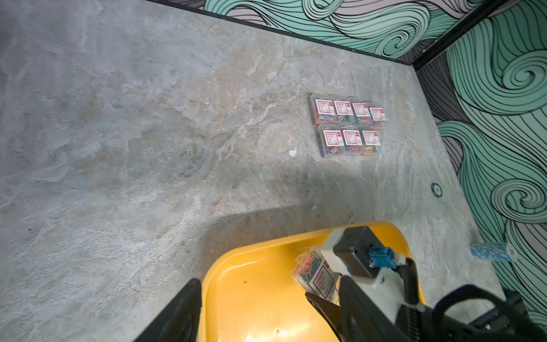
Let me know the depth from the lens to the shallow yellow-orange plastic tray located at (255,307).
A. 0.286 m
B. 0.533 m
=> A.
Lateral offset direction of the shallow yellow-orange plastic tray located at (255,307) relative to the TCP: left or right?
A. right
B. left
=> B.
